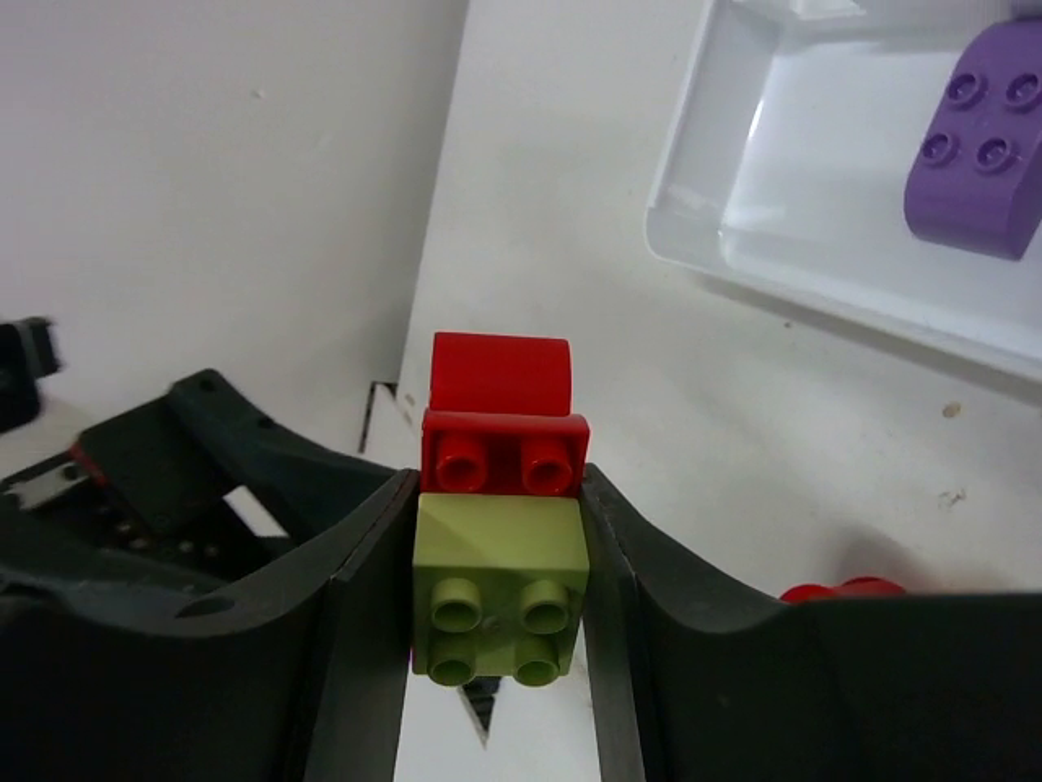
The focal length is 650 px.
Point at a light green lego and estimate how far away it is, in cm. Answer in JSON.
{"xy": [500, 562], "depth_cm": 11.4}
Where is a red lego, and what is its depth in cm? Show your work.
Position in the image: (482, 373)
Edge pixels: (432, 370), (570, 377)
Size in pixels = sqrt((570 - 432)^2 + (377 - 370)^2) = 138 px
Physical size: about 3.0 cm
Depth = focal length * physical size / size in pixels = 650 * 3.0 / 138 = 14.1 cm
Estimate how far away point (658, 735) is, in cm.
6.3
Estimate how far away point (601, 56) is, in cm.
38.2
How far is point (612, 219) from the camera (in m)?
0.361
